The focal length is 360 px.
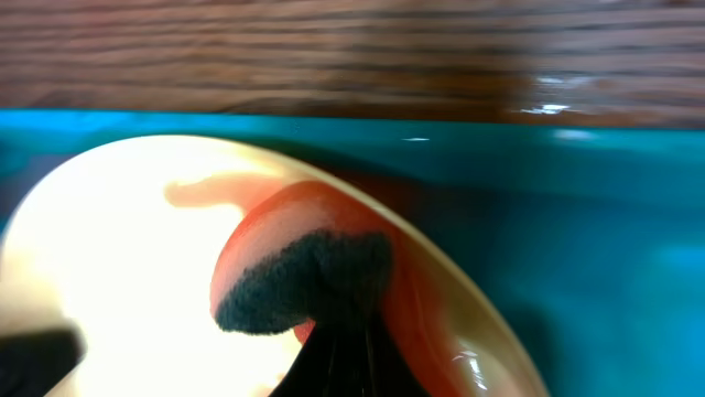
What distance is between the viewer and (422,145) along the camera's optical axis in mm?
89

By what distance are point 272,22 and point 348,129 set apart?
3.5cm

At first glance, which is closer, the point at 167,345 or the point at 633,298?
the point at 633,298

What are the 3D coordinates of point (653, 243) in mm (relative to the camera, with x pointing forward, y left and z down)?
(78, -67, 10)

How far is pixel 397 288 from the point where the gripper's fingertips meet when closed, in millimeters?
17

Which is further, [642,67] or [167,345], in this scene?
[167,345]

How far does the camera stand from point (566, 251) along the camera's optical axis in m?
0.085

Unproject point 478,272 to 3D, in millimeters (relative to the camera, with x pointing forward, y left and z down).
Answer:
(92, -33, 20)

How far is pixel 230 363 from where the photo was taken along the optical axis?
122 millimetres

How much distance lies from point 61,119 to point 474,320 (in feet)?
0.491

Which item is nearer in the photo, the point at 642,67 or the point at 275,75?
the point at 642,67

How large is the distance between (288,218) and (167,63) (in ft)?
0.200

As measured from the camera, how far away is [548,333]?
9.0 cm

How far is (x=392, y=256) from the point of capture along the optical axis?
0.309 ft

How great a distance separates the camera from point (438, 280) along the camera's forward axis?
0.095 meters

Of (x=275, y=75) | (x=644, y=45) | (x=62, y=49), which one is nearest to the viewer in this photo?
(x=644, y=45)

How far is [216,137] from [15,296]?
0.106 metres

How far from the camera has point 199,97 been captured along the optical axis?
106mm

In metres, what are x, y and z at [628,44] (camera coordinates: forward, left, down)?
(0.072, -0.057, -0.031)

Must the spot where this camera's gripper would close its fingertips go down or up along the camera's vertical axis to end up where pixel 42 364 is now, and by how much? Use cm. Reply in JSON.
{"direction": "down", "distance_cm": 2.7}

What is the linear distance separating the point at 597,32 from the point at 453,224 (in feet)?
0.169

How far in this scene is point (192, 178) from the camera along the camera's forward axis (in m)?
0.108

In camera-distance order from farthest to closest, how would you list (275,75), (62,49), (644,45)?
(62,49), (275,75), (644,45)

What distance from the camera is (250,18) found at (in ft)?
0.314

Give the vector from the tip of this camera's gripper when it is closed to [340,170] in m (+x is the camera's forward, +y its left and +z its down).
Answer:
(0.003, 0.002, -0.042)

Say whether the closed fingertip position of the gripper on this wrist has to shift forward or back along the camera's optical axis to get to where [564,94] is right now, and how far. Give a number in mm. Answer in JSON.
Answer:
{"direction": "back", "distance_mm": 17}

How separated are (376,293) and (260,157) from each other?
4.9cm
